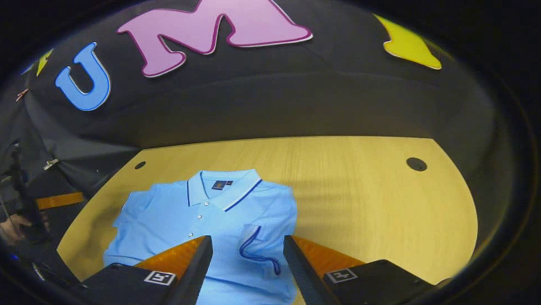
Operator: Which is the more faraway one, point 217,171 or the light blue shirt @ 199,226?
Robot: Point 217,171
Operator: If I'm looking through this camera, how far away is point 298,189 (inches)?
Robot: 14.2 inches
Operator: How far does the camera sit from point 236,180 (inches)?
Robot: 15.7 inches
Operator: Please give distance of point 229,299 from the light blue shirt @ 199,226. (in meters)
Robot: 0.180 meters
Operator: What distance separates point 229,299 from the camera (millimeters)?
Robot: 179 millimeters
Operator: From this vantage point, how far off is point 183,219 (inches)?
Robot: 12.8 inches
